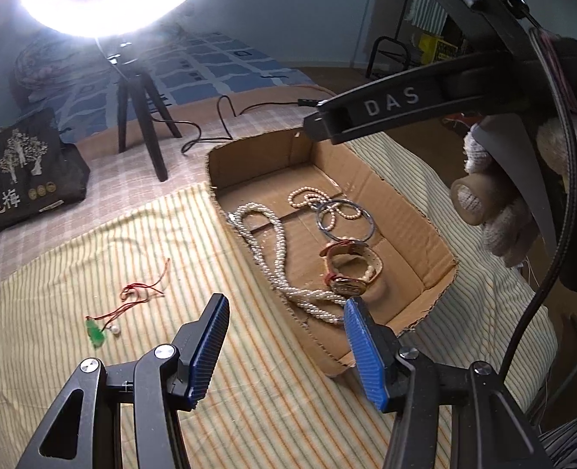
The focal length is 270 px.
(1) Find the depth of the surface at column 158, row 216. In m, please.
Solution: 0.293 metres from the camera.
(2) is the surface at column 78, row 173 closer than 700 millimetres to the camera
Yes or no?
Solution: yes
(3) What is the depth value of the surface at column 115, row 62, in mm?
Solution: 231 millimetres.
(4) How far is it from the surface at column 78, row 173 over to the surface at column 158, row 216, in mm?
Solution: Roughly 165 millimetres in a straight line.
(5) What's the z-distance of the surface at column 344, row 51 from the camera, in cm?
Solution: The camera is 171.8 centimetres from the surface at column 344, row 51.
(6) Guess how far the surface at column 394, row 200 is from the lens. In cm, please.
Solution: Around 28.6 centimetres.
